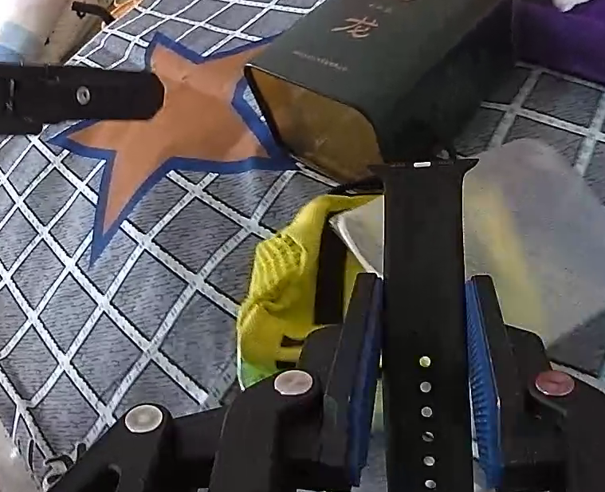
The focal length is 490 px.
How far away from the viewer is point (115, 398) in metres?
0.212

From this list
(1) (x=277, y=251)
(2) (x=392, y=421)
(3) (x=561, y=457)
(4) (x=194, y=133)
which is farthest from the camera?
(4) (x=194, y=133)

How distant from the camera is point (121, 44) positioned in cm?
37.1

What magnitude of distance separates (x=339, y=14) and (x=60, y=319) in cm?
21.4

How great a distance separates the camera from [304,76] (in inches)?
7.47

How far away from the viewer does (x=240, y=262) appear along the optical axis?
0.746 ft

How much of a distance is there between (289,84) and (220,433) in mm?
149

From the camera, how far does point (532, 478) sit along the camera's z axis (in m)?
0.065

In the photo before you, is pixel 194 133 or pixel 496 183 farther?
pixel 194 133

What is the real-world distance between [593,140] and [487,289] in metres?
0.146

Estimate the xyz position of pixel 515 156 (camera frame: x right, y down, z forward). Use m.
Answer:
(0.095, -0.039, 0.202)

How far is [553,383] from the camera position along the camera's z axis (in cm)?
7.4

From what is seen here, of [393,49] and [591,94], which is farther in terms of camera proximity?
[591,94]

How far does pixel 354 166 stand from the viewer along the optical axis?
0.690 feet

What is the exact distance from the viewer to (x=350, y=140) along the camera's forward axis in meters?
0.195

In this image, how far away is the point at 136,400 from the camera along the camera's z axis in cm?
20.7

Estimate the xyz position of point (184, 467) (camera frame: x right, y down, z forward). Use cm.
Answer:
(-2.2, 3.7, 7.6)

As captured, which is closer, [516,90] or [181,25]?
[516,90]

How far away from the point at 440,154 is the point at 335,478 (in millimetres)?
179

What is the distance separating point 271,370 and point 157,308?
0.086m

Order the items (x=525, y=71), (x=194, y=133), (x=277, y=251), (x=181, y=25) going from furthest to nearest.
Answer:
(x=181, y=25)
(x=194, y=133)
(x=525, y=71)
(x=277, y=251)

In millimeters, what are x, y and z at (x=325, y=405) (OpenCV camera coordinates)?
(3, 28, 82)
